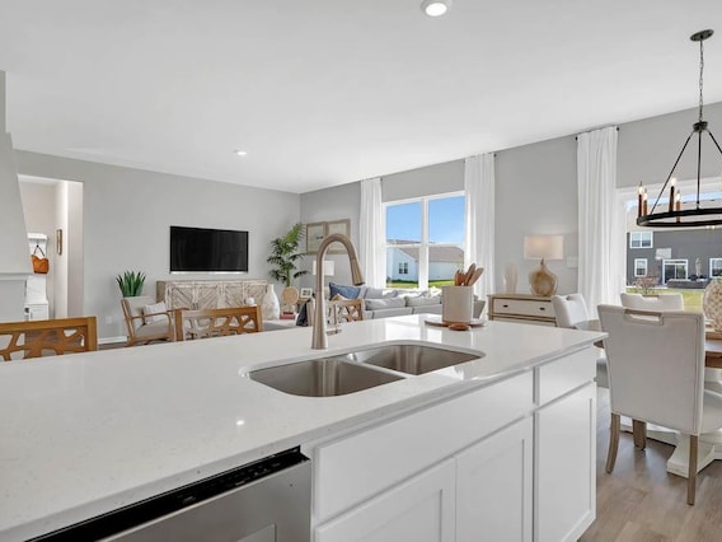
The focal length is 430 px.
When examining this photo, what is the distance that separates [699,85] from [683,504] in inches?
124

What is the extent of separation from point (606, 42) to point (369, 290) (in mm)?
4421

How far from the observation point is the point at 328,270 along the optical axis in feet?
23.2

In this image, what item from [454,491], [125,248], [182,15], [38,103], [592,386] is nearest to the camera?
[454,491]

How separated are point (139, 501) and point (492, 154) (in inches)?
218

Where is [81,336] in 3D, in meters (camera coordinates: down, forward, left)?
(0.23, 1.51, 0.97)

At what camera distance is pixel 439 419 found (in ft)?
3.33

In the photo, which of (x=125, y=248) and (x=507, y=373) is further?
(x=125, y=248)

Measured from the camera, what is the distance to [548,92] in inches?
141

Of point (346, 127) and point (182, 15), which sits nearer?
point (182, 15)

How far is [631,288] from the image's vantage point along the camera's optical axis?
4.46m

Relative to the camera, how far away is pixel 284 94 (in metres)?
3.69

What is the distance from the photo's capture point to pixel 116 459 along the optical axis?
622mm

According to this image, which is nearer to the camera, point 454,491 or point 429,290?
point 454,491

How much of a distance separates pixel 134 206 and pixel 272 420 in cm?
656

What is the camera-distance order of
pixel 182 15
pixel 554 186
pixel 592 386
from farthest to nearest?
pixel 554 186 → pixel 182 15 → pixel 592 386

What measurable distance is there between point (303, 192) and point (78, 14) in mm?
5808

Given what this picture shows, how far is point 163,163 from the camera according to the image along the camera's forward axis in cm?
618

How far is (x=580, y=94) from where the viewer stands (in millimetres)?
3613

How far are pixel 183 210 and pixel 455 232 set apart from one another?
14.0ft

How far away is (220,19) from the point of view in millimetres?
2586

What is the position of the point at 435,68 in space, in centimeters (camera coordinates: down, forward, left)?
(-150, 316, -55)

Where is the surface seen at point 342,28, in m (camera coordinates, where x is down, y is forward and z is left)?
(-1.50, 2.66, 0.11)
